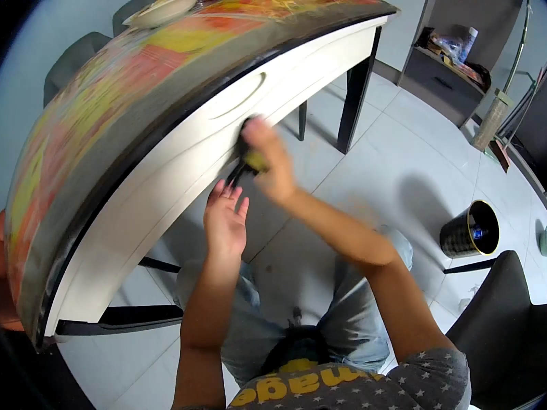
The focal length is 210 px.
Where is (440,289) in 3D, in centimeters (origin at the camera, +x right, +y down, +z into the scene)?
(78.3, 41.8, 70.3)

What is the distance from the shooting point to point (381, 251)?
30.0 cm

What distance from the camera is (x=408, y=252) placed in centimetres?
37.1

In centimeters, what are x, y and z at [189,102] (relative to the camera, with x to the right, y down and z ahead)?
(-8.1, -9.4, 16.7)

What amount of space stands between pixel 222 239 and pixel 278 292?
60.8 cm

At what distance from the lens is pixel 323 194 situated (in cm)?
97.2

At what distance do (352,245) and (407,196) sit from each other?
80.0 centimetres

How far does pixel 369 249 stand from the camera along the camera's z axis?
30.5cm

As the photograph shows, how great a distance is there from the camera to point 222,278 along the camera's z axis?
30.4cm

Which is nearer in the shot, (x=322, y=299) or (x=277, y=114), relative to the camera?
(x=277, y=114)

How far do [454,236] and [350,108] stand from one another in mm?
757

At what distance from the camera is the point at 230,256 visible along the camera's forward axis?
12.15 inches

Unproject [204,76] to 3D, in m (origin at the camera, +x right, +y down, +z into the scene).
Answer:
(-0.070, -0.123, 0.167)

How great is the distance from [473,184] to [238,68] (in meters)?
1.469

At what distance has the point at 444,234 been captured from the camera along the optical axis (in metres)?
0.762

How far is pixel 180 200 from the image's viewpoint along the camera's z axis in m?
0.303

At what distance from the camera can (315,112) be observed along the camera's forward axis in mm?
1194

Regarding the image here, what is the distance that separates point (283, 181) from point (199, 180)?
13.5 centimetres

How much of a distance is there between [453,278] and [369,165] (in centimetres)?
74.3
